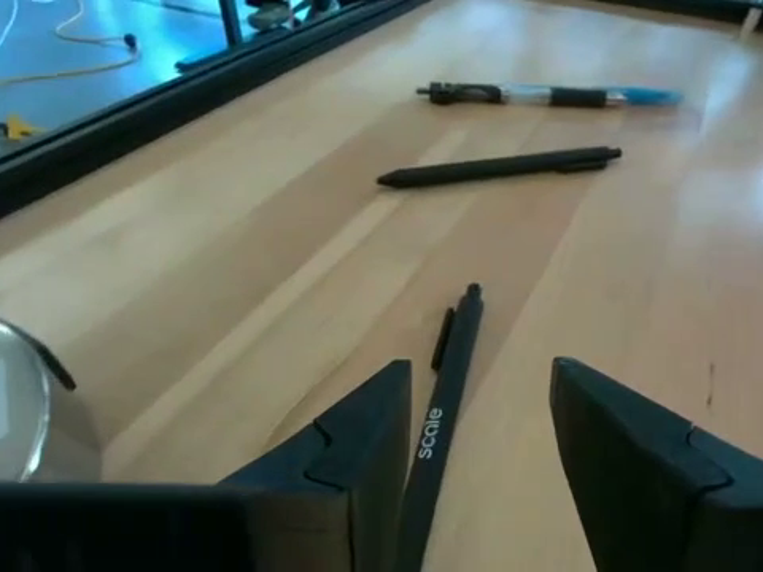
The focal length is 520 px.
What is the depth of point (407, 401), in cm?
9.5
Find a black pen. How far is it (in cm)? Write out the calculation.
Position in the image: (577, 159)
Endpoints: (377, 182), (620, 155)
Apparent size = sqrt((620 - 377)^2 + (182 - 155)^2) = 244 px
Physical size: about 14.2 cm
Distance from the camera = focal length * physical size / apparent size = 520 * 14.2 / 244 = 30.3 cm
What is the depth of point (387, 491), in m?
0.08
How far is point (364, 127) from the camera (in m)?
0.33
